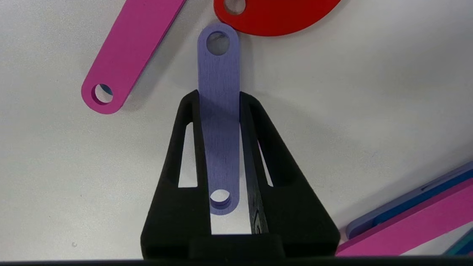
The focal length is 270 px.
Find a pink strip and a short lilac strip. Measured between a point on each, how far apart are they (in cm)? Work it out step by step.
Pink strip: at (144, 34), depth ≈ 11.3 cm
Short lilac strip: at (219, 67), depth ≈ 11.6 cm
Offset in the image plane ≈ 3.4 cm
Depth offset = 11.6 − 11.3 = 0.3 cm
Straight-line distance = √(offset in the image plane² + depth offset²) = √(3.4² + 0.3²) = 3.4 cm
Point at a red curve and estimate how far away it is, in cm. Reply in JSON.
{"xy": [291, 1], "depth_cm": 11.1}
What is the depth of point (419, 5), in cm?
11.6
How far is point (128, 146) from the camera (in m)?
0.141
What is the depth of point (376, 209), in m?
0.147
